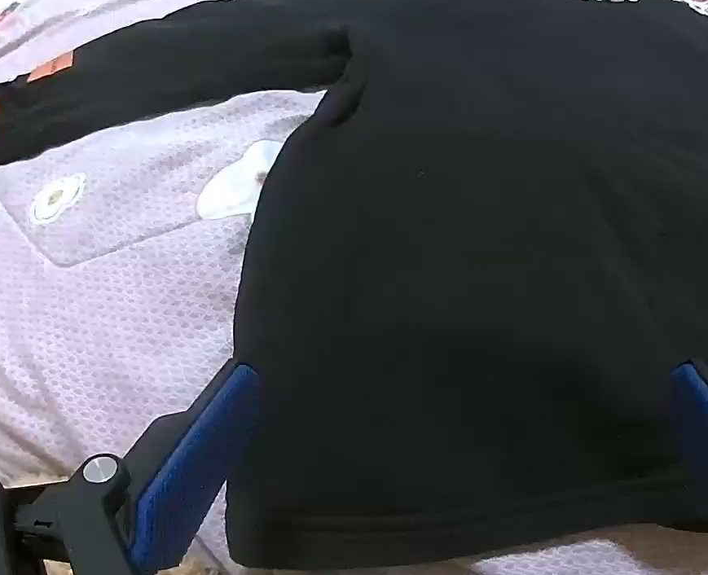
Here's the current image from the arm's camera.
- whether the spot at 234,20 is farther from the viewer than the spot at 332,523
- Yes.
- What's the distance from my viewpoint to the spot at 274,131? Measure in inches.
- 10.3 inches.
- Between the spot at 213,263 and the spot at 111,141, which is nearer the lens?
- The spot at 213,263.
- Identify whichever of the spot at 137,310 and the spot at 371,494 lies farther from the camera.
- The spot at 137,310.
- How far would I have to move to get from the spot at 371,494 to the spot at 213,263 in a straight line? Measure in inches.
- 4.6 inches.
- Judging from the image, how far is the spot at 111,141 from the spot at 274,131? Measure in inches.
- 4.0 inches.
